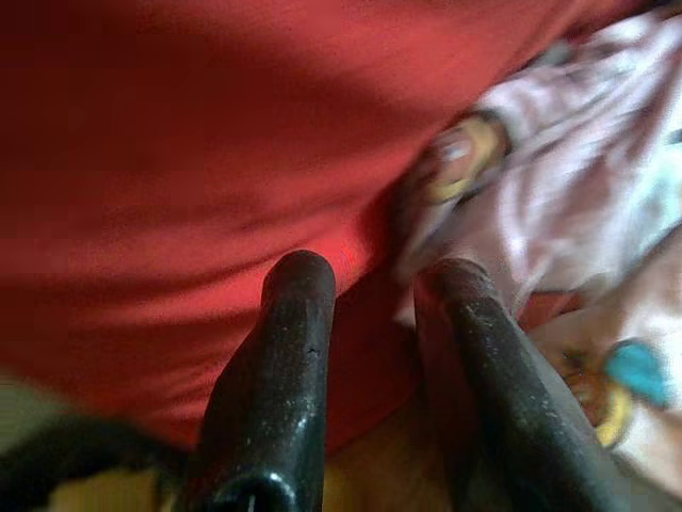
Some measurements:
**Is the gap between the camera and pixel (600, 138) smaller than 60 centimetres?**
yes

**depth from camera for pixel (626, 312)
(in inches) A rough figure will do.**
12 inches

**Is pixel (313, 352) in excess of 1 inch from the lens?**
yes

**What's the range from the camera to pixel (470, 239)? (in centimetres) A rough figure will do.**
30 centimetres

